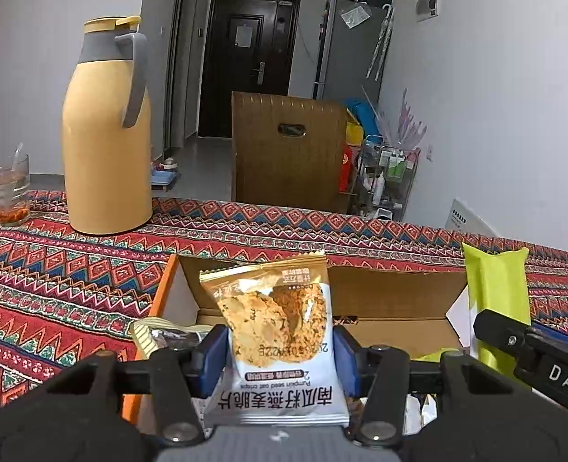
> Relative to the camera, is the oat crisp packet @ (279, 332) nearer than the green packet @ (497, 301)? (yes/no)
Yes
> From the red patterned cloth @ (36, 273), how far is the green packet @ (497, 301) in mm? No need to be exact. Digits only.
470
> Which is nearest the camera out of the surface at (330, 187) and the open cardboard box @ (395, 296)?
open cardboard box @ (395, 296)
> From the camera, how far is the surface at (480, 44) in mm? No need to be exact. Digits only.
1225
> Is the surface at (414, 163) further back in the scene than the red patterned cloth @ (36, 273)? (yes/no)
Yes
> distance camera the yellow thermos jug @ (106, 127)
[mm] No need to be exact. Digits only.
385
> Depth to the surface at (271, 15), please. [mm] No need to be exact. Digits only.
3930
